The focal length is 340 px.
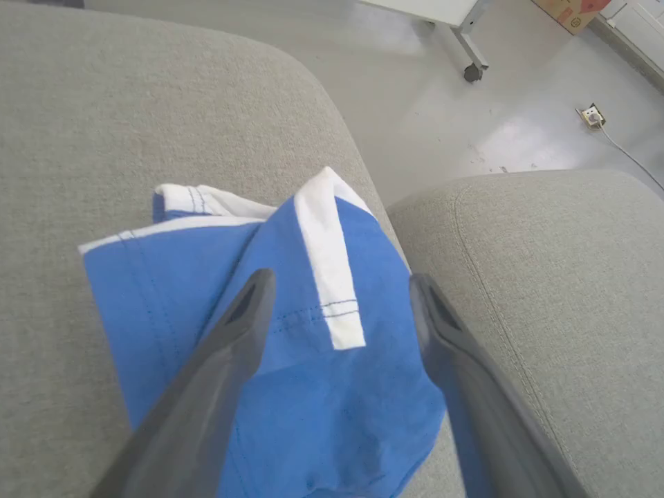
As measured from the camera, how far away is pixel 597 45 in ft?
6.196

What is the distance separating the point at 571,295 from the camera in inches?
13.07

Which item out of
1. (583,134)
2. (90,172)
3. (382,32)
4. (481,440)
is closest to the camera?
(481,440)

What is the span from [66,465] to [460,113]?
1.139 m

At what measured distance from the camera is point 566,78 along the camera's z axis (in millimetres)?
1488

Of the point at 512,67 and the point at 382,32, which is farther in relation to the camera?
the point at 512,67

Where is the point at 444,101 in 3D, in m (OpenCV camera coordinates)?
(0.339, -0.444, 1.024)

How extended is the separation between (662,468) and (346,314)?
346 mm

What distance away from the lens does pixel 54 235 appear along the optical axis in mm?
154

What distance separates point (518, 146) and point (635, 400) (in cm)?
95.5

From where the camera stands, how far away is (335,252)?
0.127 m

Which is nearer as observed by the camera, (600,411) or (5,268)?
(5,268)

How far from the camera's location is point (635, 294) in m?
0.370

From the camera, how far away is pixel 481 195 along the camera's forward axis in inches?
13.80

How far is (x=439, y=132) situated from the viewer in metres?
0.945

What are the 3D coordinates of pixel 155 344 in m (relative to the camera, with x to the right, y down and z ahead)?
(-0.058, 0.031, 0.110)

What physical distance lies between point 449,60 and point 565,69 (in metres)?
0.790

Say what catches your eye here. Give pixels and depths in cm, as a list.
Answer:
- garment (301,346): 11.4 cm
- power socket (592,115): 135.2 cm
